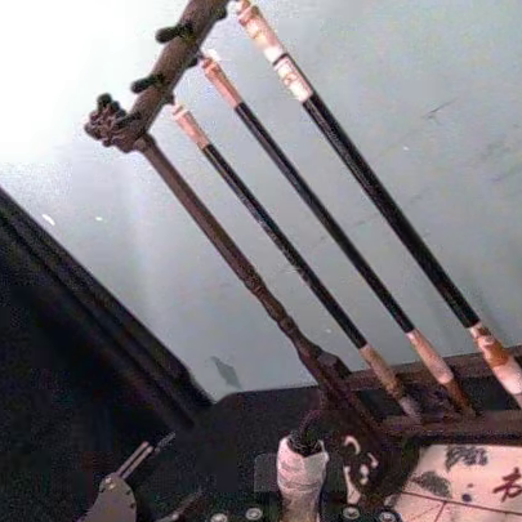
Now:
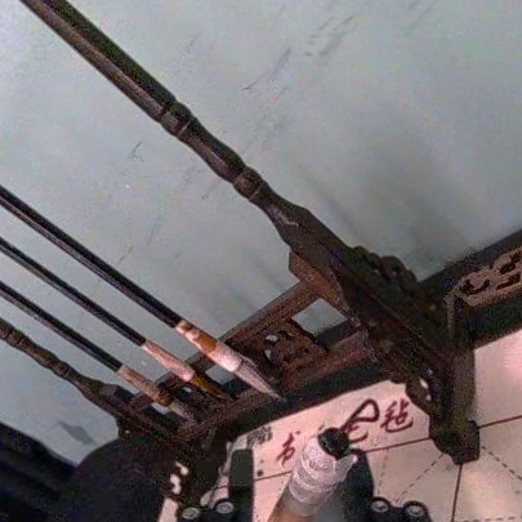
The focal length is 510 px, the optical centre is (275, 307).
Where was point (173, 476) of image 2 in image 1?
[363, 465]
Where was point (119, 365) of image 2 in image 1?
[363, 343]
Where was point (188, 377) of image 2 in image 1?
[446, 380]
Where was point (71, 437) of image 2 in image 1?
[218, 374]
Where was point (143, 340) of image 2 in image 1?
[411, 328]
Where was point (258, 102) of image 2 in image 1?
out of view
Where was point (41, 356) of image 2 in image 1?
[273, 307]
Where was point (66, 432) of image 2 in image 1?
[216, 368]
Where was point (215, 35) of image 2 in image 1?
out of view
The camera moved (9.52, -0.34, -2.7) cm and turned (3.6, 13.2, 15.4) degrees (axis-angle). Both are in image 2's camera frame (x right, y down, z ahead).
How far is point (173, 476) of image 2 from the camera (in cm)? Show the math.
In image 1: (363, 465)
Lens distortion: small
Corrected for the turn = (363, 465) rotated by (-3.6, -13.2, -15.4) degrees = (289, 483)
Disparity in x = 289 − 173 = 116 px
Pixels from centre = 289 − 275 = 14 px
Depth = (focal length × move right − pixels from centre × move ahead) ÷ disparity = (510 × 9.52 − 14 × (-2.7)) ÷ 116 = (4855.2 − (-37.8)) ÷ 116 = 4893 ÷ 116 = 42.2 cm
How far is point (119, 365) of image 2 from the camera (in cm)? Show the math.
In image 1: (363, 343)
Lens distortion: small
Corrected for the turn = (363, 343) rotated by (-3.6, -13.2, -15.4) degrees = (257, 366)
Disparity in x = 257 − 119 = 138 px
Pixels from centre = 257 − 275 = -18 px
Depth = (focal length × move right − pixels from centre × move ahead) ÷ disparity = (510 × 9.52 − (-18) × (-2.7)) ÷ 138 = (4855.2 − 48.6) ÷ 138 = 4806.6 ÷ 138 = 34.8 cm
